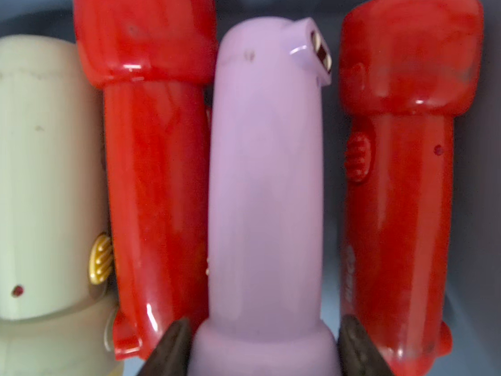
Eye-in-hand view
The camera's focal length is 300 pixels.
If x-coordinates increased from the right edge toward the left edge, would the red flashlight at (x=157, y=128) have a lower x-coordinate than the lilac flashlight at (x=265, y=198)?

no

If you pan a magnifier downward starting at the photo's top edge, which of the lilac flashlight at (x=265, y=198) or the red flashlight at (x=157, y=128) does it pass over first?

the red flashlight

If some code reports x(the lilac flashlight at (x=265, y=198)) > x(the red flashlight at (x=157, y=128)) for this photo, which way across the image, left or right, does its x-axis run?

right

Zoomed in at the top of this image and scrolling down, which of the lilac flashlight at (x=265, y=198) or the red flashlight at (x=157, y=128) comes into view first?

the red flashlight

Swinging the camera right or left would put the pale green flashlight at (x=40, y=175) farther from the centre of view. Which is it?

right

